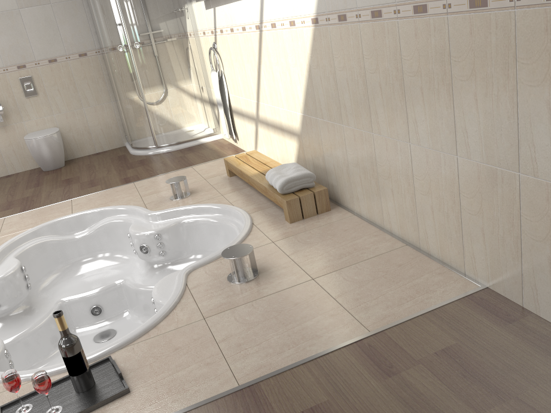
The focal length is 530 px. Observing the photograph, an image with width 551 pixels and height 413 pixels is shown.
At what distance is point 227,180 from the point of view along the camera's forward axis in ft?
13.1

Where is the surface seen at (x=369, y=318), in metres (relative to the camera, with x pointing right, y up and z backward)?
(0.35, -0.42, -1.97)

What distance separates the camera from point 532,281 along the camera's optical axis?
5.83 ft

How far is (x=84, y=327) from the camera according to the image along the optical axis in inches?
141

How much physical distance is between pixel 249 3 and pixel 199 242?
5.36 feet

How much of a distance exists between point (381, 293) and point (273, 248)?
74cm

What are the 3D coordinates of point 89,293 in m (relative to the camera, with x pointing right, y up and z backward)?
(-1.24, -0.58, -3.56)

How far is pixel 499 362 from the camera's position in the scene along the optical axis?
1627 millimetres

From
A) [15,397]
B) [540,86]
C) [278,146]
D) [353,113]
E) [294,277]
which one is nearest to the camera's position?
[540,86]

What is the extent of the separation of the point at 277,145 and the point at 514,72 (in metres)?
2.38

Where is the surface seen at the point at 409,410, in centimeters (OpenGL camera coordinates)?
(38, -58, -151)

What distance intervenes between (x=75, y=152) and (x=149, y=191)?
2.16 metres

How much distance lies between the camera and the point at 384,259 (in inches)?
93.8

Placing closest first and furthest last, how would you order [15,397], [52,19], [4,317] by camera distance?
[15,397] → [4,317] → [52,19]

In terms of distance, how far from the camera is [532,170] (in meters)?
1.64

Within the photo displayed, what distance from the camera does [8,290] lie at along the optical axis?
10.5ft

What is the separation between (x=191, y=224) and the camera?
3.50 meters

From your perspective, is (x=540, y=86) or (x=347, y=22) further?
(x=347, y=22)

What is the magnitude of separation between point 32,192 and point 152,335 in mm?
3164

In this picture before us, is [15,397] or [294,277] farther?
[294,277]

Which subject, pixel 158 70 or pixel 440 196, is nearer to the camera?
pixel 440 196

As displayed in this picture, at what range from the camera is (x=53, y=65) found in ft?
18.1

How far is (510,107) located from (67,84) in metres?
5.02
